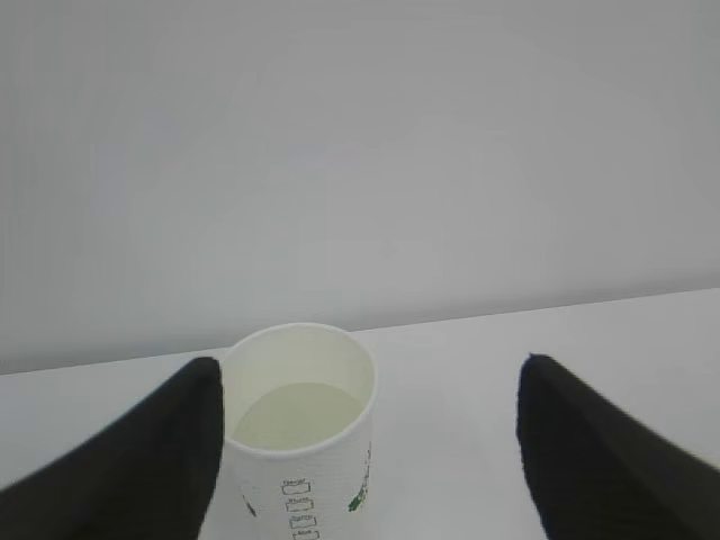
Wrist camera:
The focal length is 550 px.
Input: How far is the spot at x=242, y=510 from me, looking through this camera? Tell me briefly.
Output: From where the picture was taken, the spot at x=242, y=510 is about 33.7 centimetres away.
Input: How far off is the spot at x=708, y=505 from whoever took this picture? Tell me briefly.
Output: The spot at x=708, y=505 is at a depth of 6.7 centimetres.
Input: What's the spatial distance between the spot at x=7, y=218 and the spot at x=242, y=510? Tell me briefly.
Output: The 3D distance between the spot at x=7, y=218 and the spot at x=242, y=510 comes to 27.1 centimetres.
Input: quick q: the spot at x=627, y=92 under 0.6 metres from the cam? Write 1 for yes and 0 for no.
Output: 1
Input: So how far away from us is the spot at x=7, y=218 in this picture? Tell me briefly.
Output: The spot at x=7, y=218 appears at a camera distance of 41.1 centimetres.
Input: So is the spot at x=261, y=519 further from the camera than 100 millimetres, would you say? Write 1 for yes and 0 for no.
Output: 1
